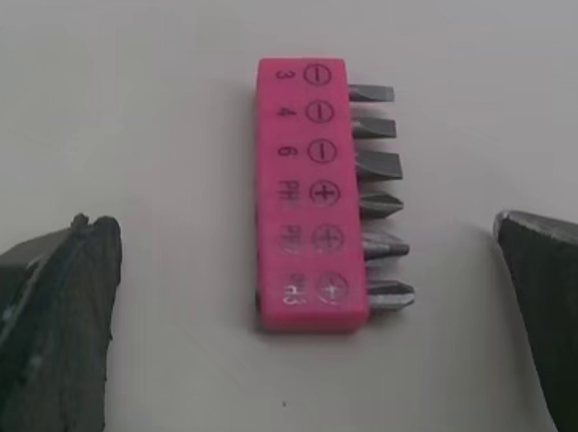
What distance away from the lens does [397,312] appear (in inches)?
4.04

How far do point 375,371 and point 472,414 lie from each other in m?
0.016

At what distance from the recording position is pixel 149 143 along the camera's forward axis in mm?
114

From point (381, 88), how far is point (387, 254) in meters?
0.034

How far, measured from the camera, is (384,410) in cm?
9.5

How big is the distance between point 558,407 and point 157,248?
0.212ft

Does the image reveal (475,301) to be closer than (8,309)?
No

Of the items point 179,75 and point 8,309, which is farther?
point 179,75

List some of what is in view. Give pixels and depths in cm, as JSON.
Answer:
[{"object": "pink bit holder", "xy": [310, 196], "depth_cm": 10.2}]

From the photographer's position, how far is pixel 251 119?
0.117m

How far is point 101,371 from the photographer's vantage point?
3.36 inches

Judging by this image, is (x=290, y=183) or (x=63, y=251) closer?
(x=63, y=251)

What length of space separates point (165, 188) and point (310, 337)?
0.121 feet

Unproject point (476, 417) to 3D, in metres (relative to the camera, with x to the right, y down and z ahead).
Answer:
(0.028, 0.031, 0.095)

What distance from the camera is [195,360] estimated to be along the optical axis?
0.314 feet

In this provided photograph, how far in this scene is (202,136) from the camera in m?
0.115

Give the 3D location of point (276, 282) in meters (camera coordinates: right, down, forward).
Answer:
(-0.002, 0.010, 0.096)

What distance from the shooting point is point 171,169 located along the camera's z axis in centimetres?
11.1
